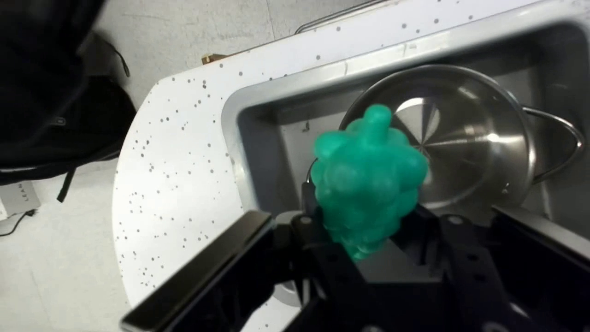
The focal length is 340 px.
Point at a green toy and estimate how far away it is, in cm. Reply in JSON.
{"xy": [369, 169], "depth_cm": 12.6}
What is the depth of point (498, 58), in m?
0.26
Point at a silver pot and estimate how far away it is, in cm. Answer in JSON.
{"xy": [459, 116], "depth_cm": 26.2}
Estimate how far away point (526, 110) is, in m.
0.21
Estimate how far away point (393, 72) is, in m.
0.23
